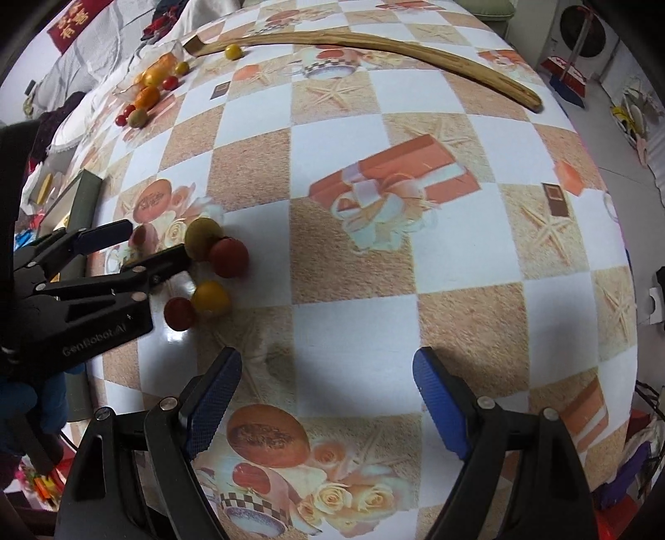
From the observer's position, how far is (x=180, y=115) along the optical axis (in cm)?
19.6

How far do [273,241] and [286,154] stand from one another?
0.208ft

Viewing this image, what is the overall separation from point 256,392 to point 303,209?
0.109 meters

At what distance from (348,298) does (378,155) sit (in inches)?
3.59

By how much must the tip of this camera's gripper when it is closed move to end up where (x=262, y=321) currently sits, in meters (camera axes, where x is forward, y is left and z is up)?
(0.010, 0.037, 0.015)

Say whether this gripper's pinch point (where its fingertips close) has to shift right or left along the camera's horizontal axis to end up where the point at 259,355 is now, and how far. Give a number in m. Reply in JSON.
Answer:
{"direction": "left", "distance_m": 0.038}

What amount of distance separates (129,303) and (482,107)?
258mm

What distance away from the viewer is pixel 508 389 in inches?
4.14

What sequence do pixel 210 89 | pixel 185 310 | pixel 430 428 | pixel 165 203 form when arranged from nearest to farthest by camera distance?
pixel 430 428
pixel 185 310
pixel 165 203
pixel 210 89

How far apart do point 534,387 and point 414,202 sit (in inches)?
5.14

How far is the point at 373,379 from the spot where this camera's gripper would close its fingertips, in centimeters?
2.7

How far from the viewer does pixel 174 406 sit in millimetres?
69

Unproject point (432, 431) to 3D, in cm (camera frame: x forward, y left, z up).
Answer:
(11.0, -5.6, -7.8)

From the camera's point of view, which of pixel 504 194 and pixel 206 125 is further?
pixel 206 125

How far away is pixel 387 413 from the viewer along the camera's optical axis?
0.385 feet

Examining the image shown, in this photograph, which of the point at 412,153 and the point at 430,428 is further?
the point at 412,153

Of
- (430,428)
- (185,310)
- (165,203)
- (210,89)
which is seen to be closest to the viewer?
(430,428)

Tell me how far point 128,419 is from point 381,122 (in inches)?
8.29

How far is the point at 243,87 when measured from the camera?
18.3 cm

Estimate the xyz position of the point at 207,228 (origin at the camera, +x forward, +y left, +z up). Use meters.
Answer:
(0.136, 0.070, 0.032)

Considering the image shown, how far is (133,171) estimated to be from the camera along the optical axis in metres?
0.194

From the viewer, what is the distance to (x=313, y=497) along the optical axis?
0.361ft

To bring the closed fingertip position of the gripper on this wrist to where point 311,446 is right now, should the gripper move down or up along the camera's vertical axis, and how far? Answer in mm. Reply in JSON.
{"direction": "down", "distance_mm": 53}

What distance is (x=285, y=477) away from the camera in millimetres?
117

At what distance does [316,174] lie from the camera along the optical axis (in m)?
0.148

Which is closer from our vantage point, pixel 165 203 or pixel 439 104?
pixel 439 104

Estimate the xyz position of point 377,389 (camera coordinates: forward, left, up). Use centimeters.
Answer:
(12.1, -2.6, -5.4)
